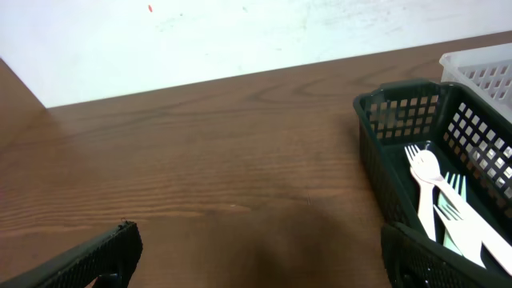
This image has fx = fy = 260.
- the white handle @ [498, 247] lateral side vs the fingertips: right
- the black basket @ [424, 113] distance to camera (millimeters): 324
- tool-frame planar gripper move to the white basket @ [477, 67] (millimeters): right by 295, up by 13
- the black basket @ [424, 113] L/R of the fingertips: right
